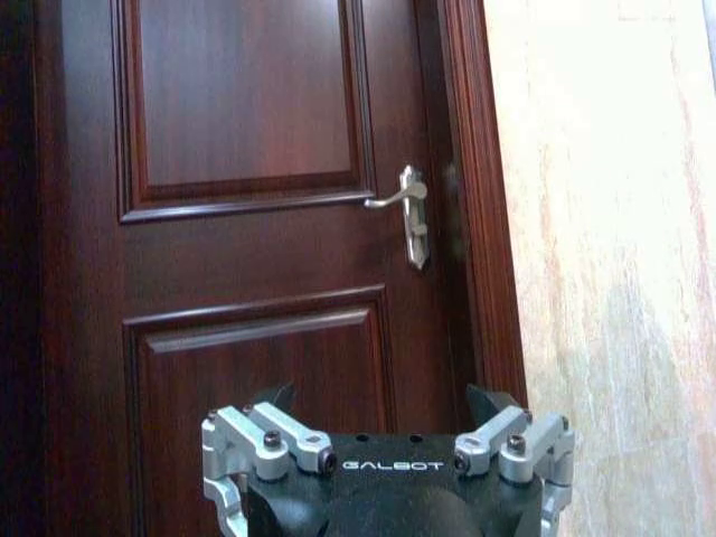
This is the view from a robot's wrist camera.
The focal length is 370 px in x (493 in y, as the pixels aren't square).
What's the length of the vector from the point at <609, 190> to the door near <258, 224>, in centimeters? 62.9 cm
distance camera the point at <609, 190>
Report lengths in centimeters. 65.6 cm
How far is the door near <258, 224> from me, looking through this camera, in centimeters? 64.1 cm
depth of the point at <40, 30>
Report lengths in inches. 23.5 in
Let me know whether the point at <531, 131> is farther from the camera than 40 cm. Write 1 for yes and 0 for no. 1
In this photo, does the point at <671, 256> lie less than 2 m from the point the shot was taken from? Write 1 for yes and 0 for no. 1
